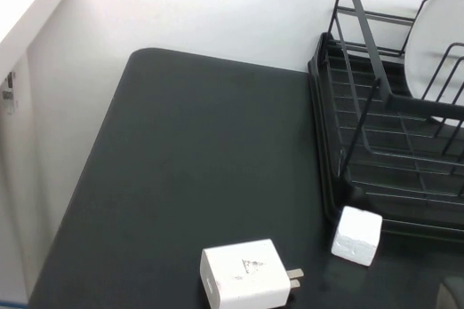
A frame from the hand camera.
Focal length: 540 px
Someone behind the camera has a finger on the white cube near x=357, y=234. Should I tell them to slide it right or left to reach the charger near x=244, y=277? left
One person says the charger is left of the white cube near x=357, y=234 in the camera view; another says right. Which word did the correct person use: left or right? left
